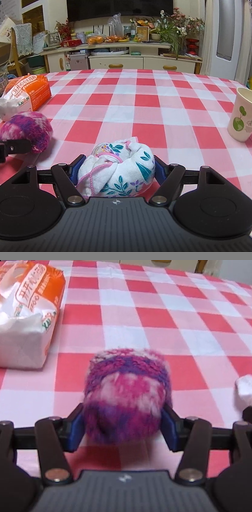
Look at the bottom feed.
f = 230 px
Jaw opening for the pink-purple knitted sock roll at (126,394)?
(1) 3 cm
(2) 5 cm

(2) 5 cm

